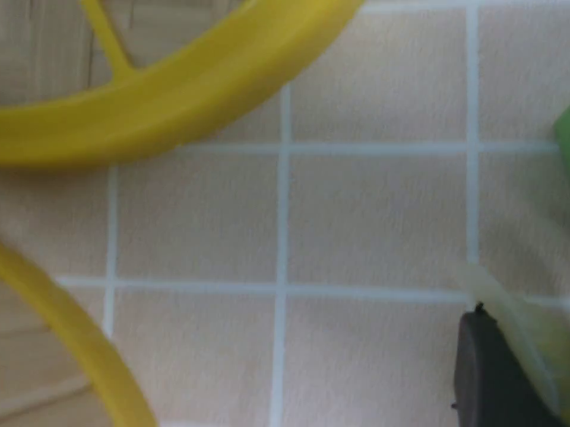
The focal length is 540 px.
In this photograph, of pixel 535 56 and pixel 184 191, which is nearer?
pixel 535 56

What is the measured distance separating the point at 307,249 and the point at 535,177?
59 millimetres

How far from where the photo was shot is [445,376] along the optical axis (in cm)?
12.7

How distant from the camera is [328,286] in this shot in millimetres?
137

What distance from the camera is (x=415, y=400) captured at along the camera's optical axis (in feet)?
0.42

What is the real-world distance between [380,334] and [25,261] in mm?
101

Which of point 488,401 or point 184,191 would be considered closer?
point 488,401

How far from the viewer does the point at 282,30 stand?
5.09 inches

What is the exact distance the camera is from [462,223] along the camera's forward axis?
0.426ft

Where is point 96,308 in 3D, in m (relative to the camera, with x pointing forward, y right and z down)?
(0.152, -0.051, 0.026)

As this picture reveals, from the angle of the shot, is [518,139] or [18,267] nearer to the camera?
[518,139]

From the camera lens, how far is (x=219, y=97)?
0.13m

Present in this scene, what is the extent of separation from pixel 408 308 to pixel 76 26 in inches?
4.72

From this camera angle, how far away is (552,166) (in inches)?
4.93

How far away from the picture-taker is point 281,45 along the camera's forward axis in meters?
0.13

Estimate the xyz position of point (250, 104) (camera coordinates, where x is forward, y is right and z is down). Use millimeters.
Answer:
(144, -9, -29)

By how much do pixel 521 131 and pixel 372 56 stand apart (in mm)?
43
